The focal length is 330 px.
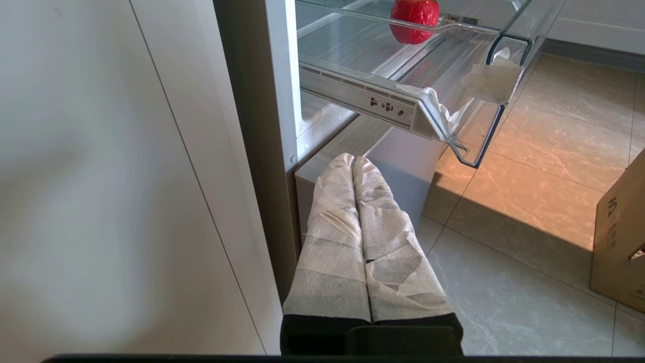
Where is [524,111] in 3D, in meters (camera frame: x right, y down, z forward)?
(1.079, -0.403, 1.742)

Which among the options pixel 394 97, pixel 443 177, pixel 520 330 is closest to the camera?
pixel 394 97

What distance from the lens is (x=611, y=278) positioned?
3.518 ft

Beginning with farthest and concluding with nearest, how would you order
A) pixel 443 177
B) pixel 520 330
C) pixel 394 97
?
pixel 443 177
pixel 520 330
pixel 394 97

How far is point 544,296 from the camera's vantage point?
110.8 centimetres

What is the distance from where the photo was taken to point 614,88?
1.882 m

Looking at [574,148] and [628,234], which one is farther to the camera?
[574,148]

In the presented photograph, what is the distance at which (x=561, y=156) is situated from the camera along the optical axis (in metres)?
1.528

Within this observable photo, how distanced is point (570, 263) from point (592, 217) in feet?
0.909

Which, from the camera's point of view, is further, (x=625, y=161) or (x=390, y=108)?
(x=625, y=161)

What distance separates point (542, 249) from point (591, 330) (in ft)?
0.955

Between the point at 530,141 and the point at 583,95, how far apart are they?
61.2 cm

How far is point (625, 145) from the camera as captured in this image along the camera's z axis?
157.6cm

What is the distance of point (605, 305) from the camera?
1082 millimetres

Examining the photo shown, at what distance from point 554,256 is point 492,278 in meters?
0.269

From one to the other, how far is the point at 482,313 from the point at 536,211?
536 millimetres

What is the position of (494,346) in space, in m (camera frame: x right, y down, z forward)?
(0.531, 0.498, 1.011)

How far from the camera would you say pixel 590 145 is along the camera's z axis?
1.571 meters

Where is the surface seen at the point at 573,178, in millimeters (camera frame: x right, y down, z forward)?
(1107, -34, 1438)

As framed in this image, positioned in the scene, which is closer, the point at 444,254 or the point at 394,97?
the point at 394,97

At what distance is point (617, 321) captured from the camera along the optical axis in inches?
41.22

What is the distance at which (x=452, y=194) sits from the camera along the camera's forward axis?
140.6 cm

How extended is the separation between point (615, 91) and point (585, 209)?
1.033 m
